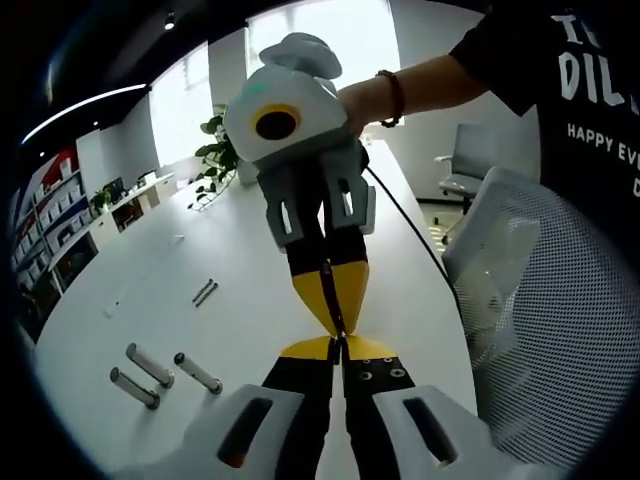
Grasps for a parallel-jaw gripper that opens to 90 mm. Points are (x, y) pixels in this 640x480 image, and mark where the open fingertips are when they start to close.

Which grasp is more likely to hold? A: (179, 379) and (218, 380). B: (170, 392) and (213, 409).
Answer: A

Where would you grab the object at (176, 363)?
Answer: [[189, 388], [208, 360]]

